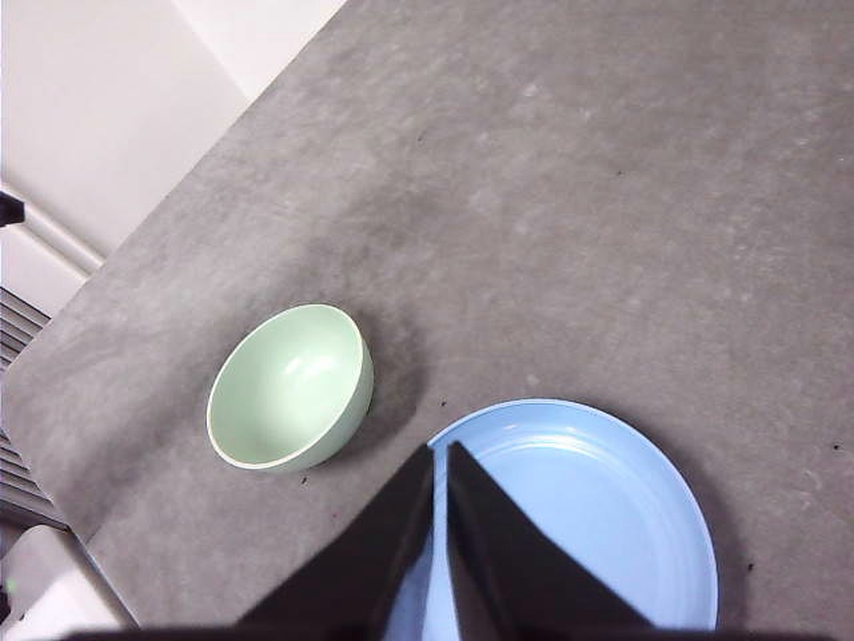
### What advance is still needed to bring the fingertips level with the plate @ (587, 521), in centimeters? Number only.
18.3

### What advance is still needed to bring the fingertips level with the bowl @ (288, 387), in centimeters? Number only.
34.8

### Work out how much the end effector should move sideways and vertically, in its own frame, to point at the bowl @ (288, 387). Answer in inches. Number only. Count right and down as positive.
-4.9, +6.5

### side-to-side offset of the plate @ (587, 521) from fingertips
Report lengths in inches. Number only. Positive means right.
+3.4

